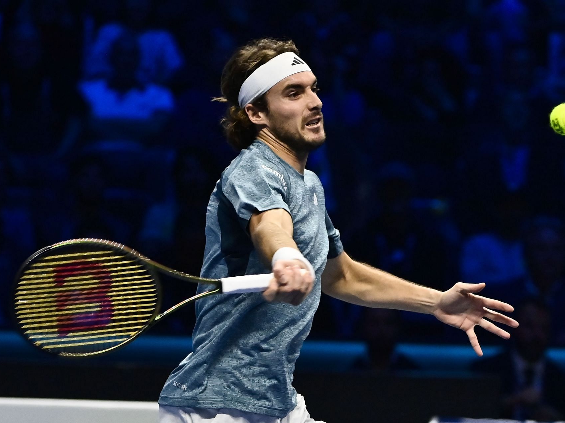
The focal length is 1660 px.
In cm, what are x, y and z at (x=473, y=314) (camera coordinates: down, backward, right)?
(34, -545, 63)

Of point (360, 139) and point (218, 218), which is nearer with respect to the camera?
point (218, 218)

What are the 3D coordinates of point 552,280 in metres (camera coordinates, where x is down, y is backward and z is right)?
(0.45, -10.80, 1.76)

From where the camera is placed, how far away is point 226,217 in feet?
15.1

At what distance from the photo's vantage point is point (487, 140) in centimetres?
1136

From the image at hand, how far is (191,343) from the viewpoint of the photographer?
1084cm

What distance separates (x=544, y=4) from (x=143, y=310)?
7587 mm

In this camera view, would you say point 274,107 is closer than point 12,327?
Yes

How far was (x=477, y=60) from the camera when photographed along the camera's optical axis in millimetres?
11672

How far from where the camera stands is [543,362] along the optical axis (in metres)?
10.2

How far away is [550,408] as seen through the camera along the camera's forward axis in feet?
32.9

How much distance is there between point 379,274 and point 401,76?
6142mm

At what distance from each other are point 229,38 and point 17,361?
431 cm

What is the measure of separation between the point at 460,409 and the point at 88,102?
16.3ft

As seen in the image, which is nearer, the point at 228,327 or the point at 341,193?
the point at 228,327

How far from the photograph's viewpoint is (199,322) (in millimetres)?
4771

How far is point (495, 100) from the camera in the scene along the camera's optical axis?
1151cm

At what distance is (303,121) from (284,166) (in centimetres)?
18

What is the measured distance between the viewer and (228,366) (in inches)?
180

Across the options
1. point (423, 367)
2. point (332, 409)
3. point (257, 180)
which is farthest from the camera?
point (423, 367)

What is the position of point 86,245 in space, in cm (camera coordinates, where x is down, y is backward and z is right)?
(9, -443, -52)

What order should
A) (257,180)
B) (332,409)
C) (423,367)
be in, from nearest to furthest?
(257,180), (332,409), (423,367)

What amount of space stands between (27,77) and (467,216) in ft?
11.0
